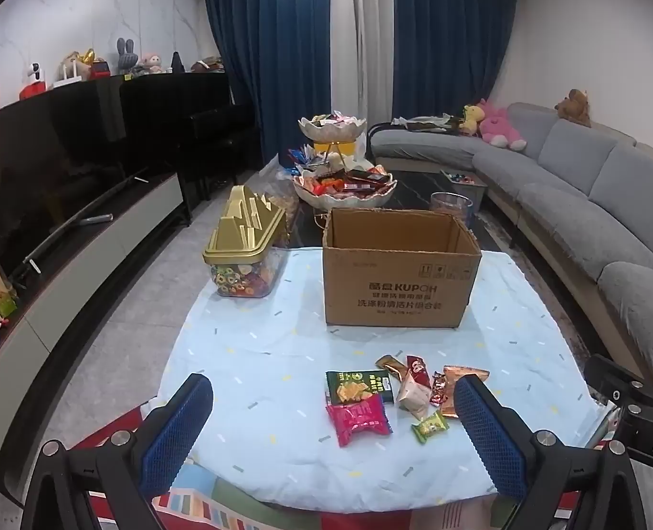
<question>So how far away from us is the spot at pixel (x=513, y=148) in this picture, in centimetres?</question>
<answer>Depth: 193.1cm.</answer>
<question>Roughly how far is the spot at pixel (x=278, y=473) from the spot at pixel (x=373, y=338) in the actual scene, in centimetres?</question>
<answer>I get 25.9cm.</answer>
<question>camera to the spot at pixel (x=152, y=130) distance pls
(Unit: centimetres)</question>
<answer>Around 153.8cm.</answer>
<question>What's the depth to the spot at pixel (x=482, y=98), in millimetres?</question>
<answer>About 2263mm from the camera.</answer>
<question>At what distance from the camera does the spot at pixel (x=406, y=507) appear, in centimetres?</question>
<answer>It's roughly 23.7cm from the lens.</answer>
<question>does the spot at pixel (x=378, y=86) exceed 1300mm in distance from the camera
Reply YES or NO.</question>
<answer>YES</answer>
